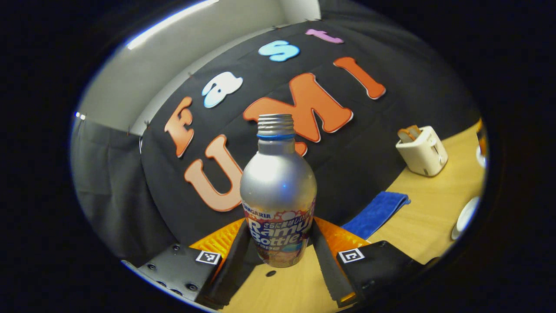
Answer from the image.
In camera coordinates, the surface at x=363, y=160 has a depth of 45.9 centimeters.
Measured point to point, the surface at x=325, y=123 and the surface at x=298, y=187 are 44.1 centimeters apart.
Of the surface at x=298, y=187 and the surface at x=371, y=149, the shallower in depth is the surface at x=298, y=187.
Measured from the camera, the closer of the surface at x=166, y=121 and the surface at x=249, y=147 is the surface at x=249, y=147.
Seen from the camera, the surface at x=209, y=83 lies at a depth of 55.7 centimeters.
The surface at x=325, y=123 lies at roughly 46.3 centimeters from the camera.
